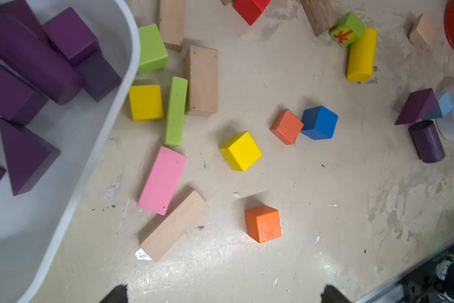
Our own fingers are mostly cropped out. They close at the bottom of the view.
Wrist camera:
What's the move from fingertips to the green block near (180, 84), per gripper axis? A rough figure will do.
It needs 0.04 m to the left, 0.05 m up and 0.16 m forward.
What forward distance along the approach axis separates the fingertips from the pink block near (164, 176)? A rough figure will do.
Estimated 0.14 m.
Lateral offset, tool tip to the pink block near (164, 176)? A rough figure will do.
Estimate: 0.06 m to the left.
